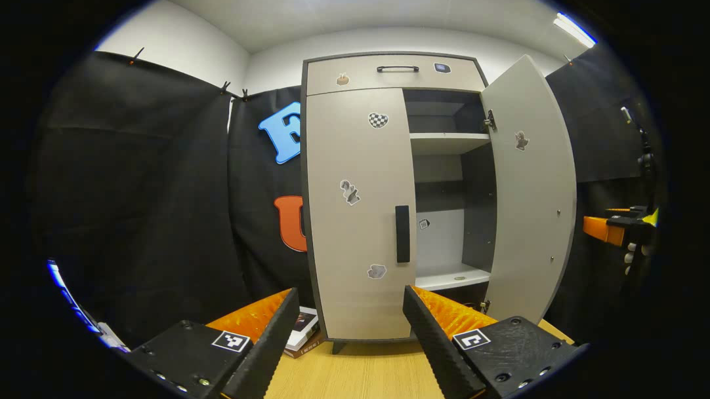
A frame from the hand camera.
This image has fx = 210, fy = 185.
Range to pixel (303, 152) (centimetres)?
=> approximately 46.5 centimetres
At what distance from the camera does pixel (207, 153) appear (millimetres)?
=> approximately 771 millimetres
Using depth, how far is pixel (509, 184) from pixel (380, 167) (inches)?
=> approximately 12.0 inches
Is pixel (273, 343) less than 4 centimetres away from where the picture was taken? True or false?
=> false
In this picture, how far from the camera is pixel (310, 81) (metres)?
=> approximately 0.457 metres
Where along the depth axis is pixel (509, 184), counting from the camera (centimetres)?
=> approximately 38.4 centimetres
